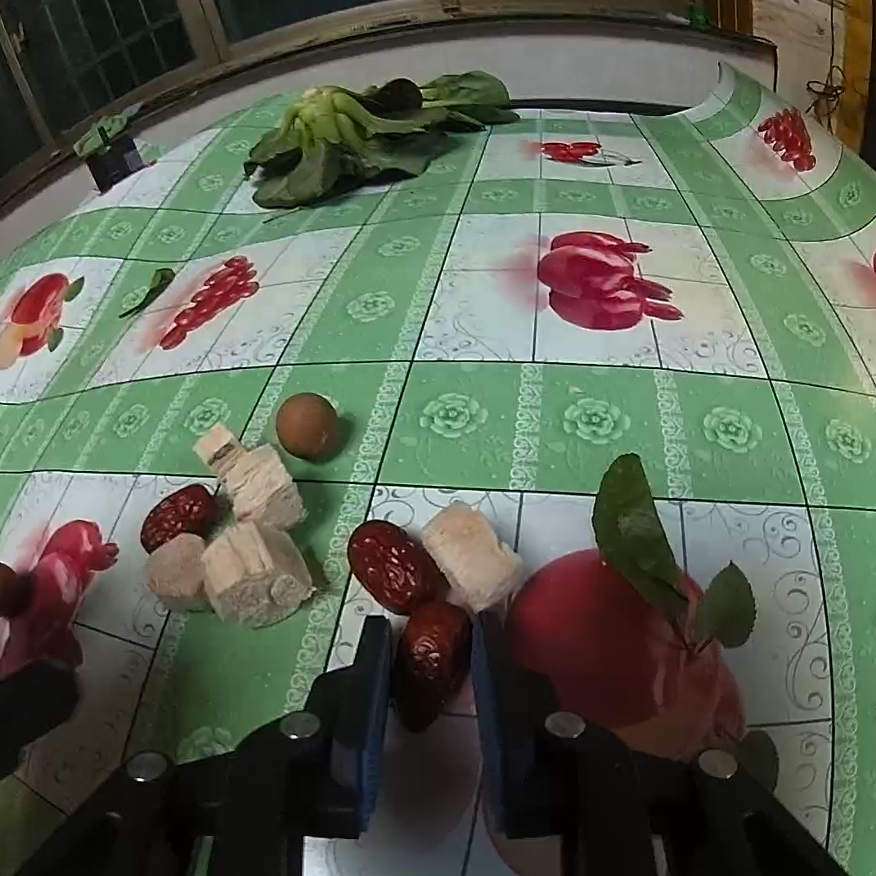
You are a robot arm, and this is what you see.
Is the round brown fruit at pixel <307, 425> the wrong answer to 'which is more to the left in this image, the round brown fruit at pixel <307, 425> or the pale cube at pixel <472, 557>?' No.
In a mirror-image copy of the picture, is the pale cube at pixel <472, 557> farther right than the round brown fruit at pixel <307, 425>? No.
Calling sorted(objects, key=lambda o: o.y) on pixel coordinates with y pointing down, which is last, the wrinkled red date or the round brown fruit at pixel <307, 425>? The wrinkled red date.
